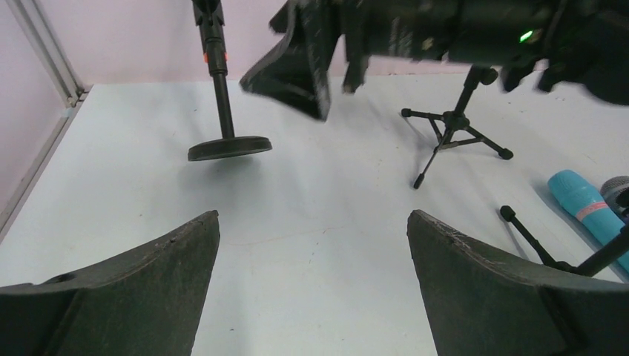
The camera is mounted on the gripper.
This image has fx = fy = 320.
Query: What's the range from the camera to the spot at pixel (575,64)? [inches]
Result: Approximately 6.7in.
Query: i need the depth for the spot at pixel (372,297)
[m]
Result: Approximately 0.343m.
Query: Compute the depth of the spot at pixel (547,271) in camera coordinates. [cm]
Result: Approximately 8.0cm.
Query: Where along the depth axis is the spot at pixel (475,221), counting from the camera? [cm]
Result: Approximately 42.9cm.
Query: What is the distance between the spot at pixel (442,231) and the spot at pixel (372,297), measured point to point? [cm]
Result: Approximately 25.6cm.
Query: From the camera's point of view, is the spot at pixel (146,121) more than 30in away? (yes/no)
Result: No.
